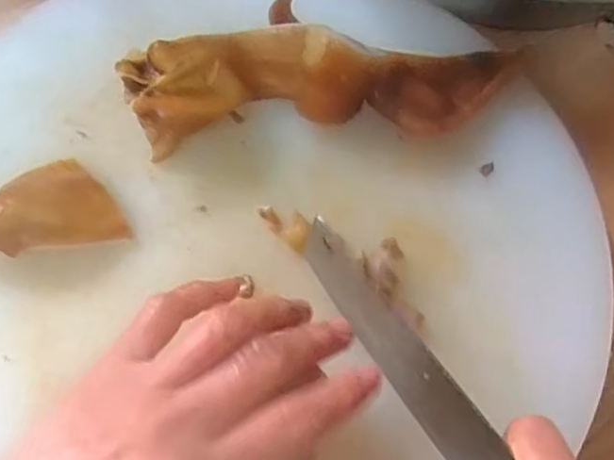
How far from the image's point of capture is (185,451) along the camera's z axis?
21.3 centimetres

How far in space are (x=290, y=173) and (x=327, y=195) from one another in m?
0.027

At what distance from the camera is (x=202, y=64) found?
341 millimetres

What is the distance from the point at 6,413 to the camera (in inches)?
11.81

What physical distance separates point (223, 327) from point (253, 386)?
1.00 inches

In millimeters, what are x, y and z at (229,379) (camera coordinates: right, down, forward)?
(-30, 57, 232)

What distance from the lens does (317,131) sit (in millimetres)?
379

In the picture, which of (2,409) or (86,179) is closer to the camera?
(2,409)

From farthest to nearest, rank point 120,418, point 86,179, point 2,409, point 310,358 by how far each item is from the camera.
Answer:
1. point 86,179
2. point 2,409
3. point 310,358
4. point 120,418

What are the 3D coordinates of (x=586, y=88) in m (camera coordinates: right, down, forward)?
(0.199, -0.101, 0.438)

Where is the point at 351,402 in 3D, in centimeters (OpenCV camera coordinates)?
(1.8, 7.0, 24.5)

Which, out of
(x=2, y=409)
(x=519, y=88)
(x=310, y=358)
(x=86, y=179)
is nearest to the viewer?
(x=310, y=358)

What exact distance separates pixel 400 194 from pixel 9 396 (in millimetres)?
239

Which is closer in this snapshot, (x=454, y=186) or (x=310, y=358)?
(x=310, y=358)

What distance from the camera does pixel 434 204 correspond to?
0.362 metres

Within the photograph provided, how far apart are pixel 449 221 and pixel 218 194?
0.137 m

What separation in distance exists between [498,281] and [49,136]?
277mm

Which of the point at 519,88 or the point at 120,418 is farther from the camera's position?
the point at 519,88

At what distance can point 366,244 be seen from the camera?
344mm

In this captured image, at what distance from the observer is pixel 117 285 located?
1.087 ft

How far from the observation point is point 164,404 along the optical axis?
0.223 metres

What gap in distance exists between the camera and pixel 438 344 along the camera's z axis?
1.073 feet

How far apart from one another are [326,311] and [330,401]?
0.090 metres
